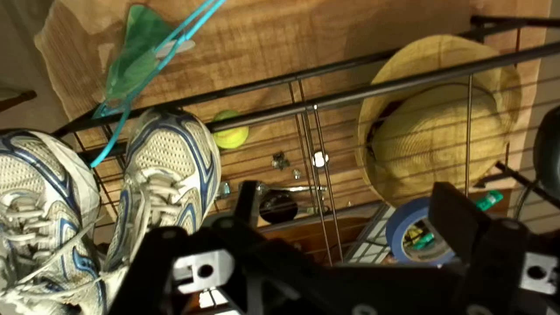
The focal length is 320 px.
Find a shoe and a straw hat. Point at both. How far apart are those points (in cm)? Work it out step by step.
Shoe: at (173, 167), depth ≈ 33.4 cm
Straw hat: at (411, 155), depth ≈ 50.0 cm
Difference in the image plane ≈ 31.4 cm
Depth difference = 50.0 − 33.4 = 16.6 cm
Distance = √(difference in the image plane² + depth difference²) = √(31.4² + 16.6²) = 35.5 cm
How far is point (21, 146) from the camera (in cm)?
31.7
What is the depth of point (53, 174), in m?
0.334
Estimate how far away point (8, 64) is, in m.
1.314
